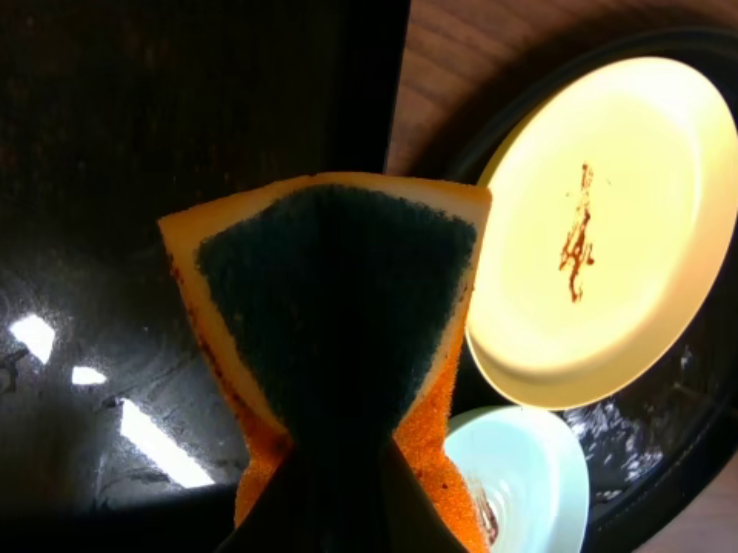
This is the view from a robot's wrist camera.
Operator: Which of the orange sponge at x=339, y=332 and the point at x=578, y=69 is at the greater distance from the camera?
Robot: The point at x=578, y=69.
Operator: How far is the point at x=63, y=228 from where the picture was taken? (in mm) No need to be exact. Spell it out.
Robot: One hundred seventy millimetres.
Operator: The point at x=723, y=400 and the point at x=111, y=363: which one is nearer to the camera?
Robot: The point at x=111, y=363.
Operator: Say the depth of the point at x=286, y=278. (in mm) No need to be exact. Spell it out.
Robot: Eighty millimetres.
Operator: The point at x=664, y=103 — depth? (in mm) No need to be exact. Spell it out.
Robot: Two hundred fifty-five millimetres.
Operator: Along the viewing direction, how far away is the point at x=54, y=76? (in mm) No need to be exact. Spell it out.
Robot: One hundred fifty-five millimetres.
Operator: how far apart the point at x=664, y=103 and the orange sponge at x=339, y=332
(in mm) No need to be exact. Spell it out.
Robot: Two hundred fifty-one millimetres.
